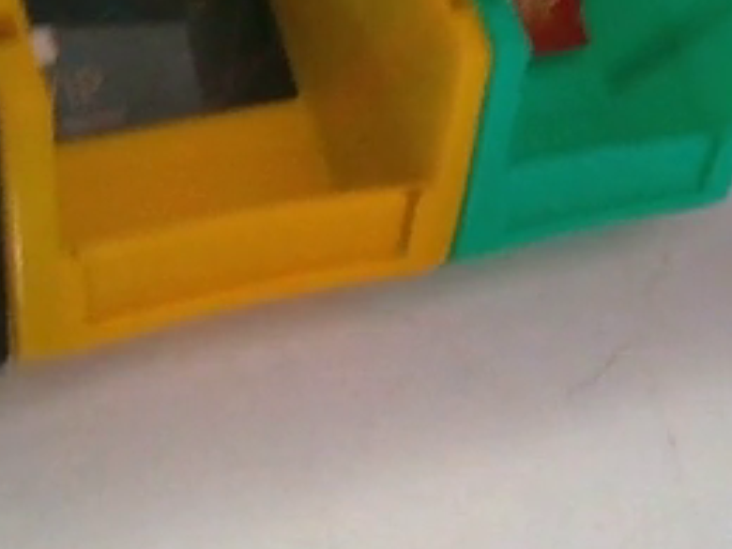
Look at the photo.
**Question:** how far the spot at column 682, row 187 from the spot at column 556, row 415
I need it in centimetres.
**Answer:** The distance is about 8.7 centimetres.

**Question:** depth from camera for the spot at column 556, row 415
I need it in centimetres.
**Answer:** 35.2 centimetres.

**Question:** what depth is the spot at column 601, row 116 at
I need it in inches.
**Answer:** Close to 15.5 inches.

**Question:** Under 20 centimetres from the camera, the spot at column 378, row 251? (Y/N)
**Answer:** N

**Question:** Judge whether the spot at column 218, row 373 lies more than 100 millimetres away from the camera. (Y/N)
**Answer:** Y

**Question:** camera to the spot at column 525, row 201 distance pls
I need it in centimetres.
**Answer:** I'd say 32.3 centimetres.

